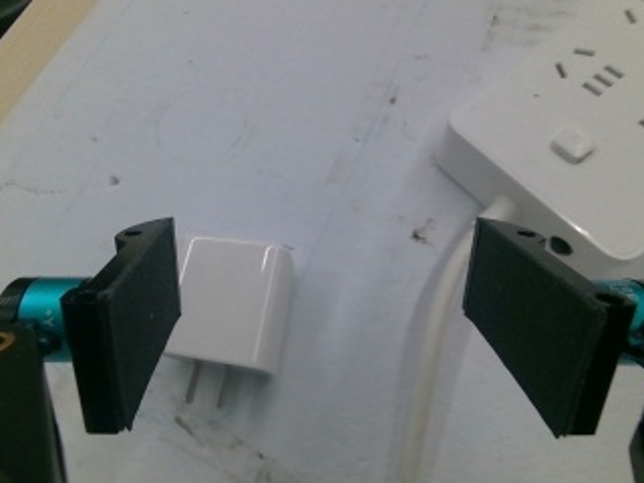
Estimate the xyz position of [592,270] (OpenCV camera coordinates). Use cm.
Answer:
(9.9, 1.1, 16.9)

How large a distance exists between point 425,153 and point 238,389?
0.137 meters

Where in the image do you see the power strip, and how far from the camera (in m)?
(600, 129), 0.178 m

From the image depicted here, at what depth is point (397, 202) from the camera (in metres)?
0.205

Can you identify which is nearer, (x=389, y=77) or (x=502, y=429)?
(x=502, y=429)

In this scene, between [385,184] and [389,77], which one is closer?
[385,184]

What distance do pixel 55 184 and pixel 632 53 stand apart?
0.907 feet

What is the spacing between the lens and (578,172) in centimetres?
17.1

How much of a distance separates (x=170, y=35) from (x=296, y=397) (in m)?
0.221

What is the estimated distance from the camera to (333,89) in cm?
23.2

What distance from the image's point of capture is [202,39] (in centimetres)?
25.4

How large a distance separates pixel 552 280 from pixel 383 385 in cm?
10.9

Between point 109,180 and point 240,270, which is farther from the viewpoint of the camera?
point 109,180

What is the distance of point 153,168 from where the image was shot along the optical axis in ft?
0.727

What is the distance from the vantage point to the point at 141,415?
0.575 feet

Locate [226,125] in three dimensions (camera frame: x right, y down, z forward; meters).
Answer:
(-0.051, -0.062, 0.228)

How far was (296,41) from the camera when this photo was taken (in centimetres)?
24.8

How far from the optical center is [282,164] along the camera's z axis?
217 mm
